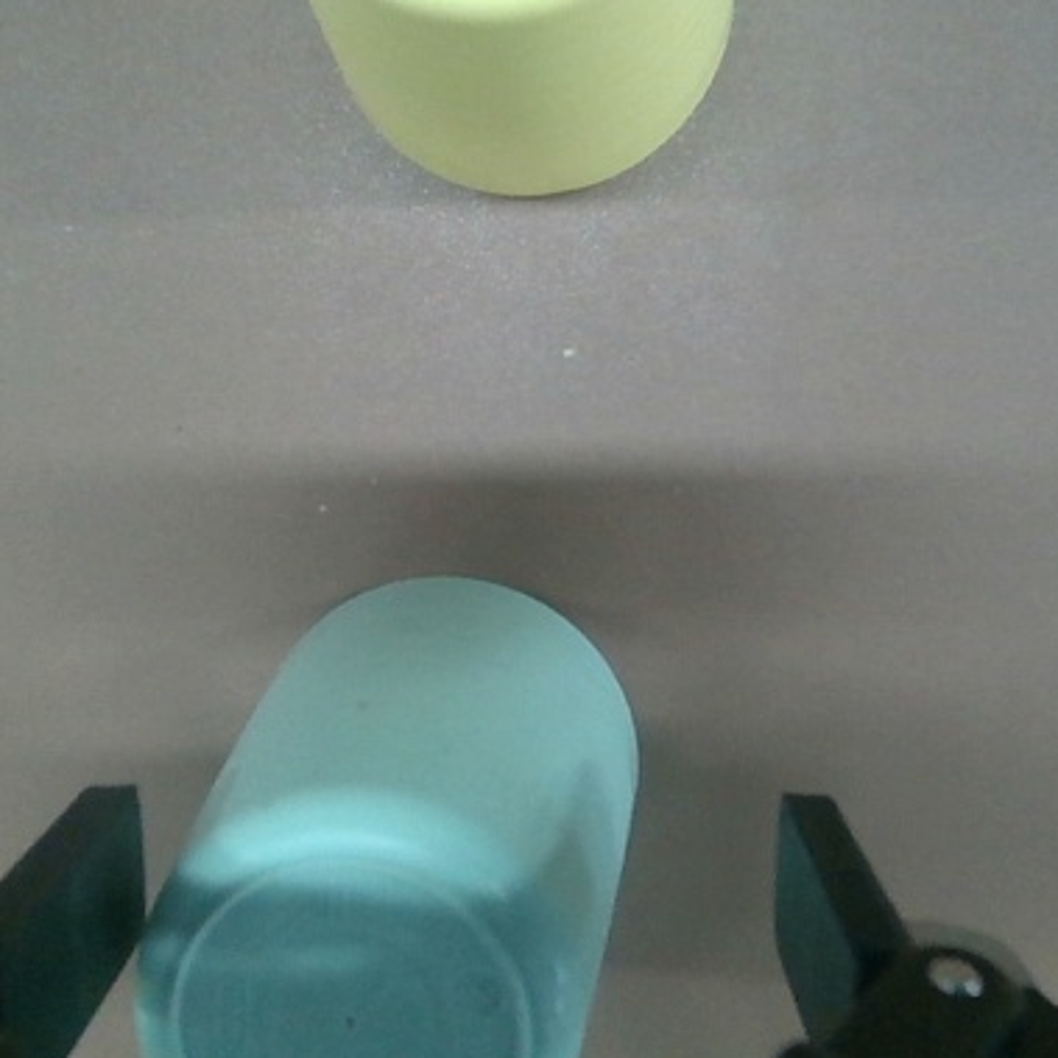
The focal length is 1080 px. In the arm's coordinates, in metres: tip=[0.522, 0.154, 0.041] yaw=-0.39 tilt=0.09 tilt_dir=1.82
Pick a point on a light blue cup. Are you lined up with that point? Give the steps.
Light blue cup: pixel (383, 911)
Going straight down, the gripper lands at: (472, 821)
Gap right in the image: about -0.005 m
Gap up in the image: about 0.007 m, after correcting for the viewing angle (in raw pixels, the point is below the landing spot)
Image right, in the arm's axes = (cos(yaw), sin(yaw)) = (cos(-0.39), sin(-0.39)) = (0.925, -0.380)
Image up, in the arm's axes = (-sin(yaw), cos(yaw)) = (0.380, 0.925)
Move = gap right * image right + gap up * image up = -0.005 * (0.925, -0.380) + 0.007 * (0.380, 0.925) = (-0.002, 0.008) m
Target = tip + move = (0.522, 0.154) + (-0.002, 0.008) = (0.520, 0.162) m
Distance to move = sqrt((-0.002)^2 + 0.008^2) = 0.008 m
Lined up (within 0.02 m)? 0.008 < 0.02, so yes
